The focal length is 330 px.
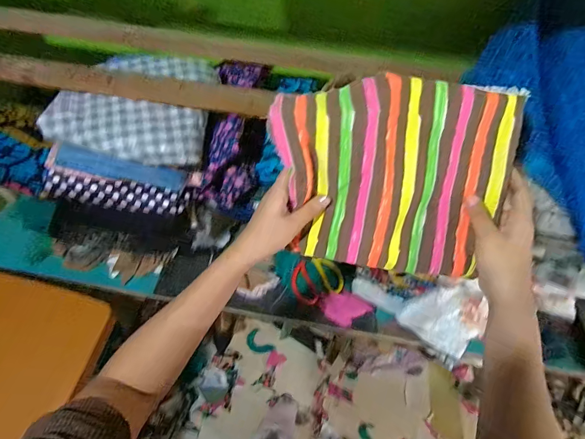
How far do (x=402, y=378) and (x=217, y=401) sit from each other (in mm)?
679

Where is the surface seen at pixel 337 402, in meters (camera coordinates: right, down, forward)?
(0.160, 0.655, 1.206)

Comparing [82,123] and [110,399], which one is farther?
[82,123]

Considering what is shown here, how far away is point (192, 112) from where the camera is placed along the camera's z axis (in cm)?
52.3

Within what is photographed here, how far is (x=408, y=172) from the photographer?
0.349 m

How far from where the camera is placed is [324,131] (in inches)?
13.19

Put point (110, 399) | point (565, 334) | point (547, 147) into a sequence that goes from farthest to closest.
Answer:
point (565, 334), point (547, 147), point (110, 399)

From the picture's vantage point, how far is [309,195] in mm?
371

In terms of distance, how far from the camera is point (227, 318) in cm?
131.6

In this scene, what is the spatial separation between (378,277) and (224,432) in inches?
32.27

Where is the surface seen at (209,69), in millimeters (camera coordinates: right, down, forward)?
(-143, -255, 565)

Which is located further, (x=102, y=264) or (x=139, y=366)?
(x=102, y=264)

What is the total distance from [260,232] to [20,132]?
0.695m

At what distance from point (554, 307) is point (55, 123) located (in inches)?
34.43

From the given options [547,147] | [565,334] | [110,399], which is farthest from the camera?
[565,334]

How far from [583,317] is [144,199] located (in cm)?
99.1

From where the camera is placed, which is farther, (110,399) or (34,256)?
(34,256)

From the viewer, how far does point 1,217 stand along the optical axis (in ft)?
2.922

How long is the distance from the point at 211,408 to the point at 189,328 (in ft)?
3.281

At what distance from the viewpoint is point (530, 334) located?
325mm

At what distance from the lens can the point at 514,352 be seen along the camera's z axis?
330 millimetres

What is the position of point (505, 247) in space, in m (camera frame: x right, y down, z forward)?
(0.206, 0.027, 0.331)

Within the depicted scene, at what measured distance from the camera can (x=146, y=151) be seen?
0.487 m
